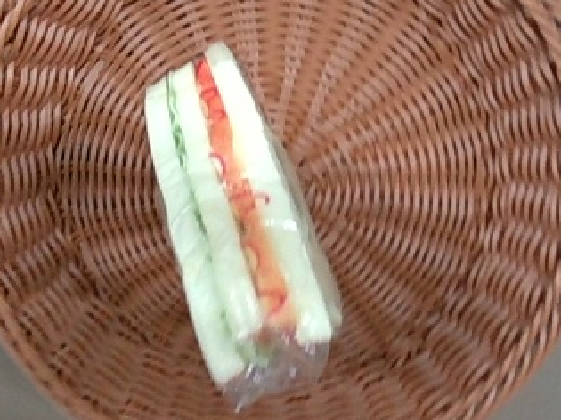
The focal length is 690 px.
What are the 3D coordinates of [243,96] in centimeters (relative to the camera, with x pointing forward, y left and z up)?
(29.3, 1.6, 4.8)

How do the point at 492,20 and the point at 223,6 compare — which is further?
the point at 223,6

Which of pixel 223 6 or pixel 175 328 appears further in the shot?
pixel 175 328

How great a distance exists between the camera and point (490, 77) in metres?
0.33

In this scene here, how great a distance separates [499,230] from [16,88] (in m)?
0.24

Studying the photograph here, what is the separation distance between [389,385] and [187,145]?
0.16 metres

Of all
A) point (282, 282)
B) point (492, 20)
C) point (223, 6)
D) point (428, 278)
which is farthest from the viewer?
point (428, 278)

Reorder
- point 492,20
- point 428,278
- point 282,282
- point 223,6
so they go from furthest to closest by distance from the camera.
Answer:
point 428,278 → point 223,6 → point 492,20 → point 282,282

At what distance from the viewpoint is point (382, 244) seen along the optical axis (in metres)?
0.35

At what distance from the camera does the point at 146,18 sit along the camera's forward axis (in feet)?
1.08

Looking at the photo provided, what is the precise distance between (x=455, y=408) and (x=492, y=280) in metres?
0.07

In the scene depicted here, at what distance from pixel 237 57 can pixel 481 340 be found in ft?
0.59

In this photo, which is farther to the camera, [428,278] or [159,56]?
[428,278]

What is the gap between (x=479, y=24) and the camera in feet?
1.03

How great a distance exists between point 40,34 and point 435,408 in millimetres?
253

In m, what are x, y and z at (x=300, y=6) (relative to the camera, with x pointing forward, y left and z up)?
(0.329, -0.009, 0.096)

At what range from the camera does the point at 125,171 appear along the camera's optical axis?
1.135 ft

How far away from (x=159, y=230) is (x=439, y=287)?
0.15 m

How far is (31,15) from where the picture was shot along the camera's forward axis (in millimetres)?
295

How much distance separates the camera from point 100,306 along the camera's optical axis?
359 millimetres

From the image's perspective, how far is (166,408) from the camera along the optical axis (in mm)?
349

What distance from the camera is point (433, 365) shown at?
349 millimetres

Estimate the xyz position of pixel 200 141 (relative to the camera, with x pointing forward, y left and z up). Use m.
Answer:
(0.289, 0.034, 0.029)
